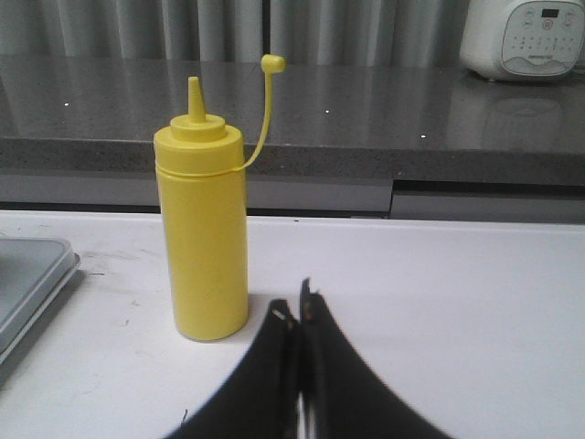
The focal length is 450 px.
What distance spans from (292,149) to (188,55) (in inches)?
27.79

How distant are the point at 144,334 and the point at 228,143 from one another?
0.179 meters

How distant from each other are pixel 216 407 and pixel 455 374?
1.027 ft

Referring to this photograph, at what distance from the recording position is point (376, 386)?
74mm

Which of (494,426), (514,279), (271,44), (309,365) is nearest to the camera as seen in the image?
(309,365)

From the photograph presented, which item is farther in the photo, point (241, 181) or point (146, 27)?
point (146, 27)

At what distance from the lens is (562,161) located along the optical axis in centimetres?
50.7

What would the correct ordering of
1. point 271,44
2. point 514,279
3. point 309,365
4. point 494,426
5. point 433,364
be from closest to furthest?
1. point 309,365
2. point 494,426
3. point 433,364
4. point 514,279
5. point 271,44

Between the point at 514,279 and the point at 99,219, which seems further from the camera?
the point at 99,219

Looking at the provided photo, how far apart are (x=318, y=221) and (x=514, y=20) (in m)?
0.519

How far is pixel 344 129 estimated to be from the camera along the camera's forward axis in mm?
574

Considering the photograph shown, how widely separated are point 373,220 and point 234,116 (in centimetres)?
23.9

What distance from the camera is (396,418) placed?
0.065m

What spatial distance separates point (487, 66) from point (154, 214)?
64.5cm

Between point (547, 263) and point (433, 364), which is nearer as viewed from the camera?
point (433, 364)

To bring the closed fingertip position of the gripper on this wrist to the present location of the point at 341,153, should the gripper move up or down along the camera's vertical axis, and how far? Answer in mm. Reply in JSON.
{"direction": "up", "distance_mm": 96}

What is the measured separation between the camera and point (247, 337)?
1.209 ft

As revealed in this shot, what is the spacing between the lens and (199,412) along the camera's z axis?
0.222 feet

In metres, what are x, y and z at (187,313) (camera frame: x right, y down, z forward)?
(-0.079, 0.081, 0.349)

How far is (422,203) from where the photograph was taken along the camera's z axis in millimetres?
556

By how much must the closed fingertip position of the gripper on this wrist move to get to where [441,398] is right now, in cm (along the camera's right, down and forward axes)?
(10.3, 10.0, 20.0)

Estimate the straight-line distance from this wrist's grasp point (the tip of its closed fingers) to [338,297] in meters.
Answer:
0.308

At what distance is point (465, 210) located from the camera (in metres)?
0.558

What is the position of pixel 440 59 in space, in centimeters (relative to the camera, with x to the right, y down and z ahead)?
(35.8, -35.4, 107.9)

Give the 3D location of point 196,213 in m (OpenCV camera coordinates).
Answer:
(-0.064, 0.003, 0.306)

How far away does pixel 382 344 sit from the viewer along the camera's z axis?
14.32 inches

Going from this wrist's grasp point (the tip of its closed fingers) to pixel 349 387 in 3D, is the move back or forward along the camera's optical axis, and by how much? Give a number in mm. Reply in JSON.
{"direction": "back", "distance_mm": 43}
